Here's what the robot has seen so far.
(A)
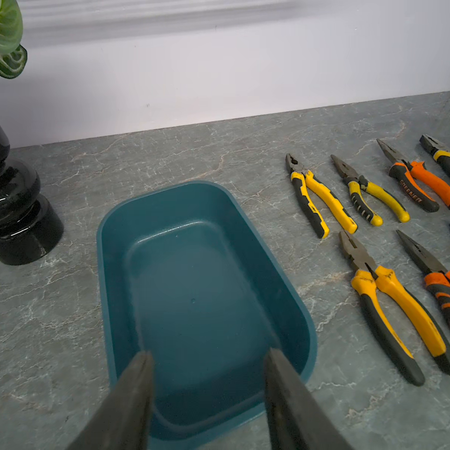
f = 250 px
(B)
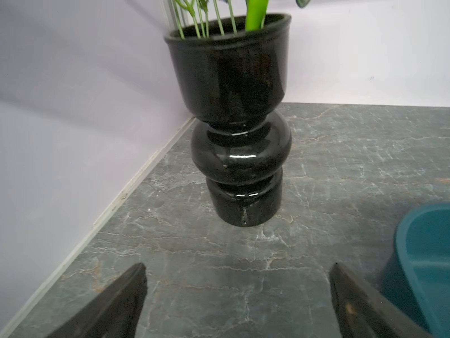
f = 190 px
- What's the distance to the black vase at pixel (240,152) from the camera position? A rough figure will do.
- About 17 cm from the camera.
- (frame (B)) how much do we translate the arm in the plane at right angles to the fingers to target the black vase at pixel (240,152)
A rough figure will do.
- That's 1 cm right and 2 cm up.
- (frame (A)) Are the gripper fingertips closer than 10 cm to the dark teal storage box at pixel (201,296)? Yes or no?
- No.
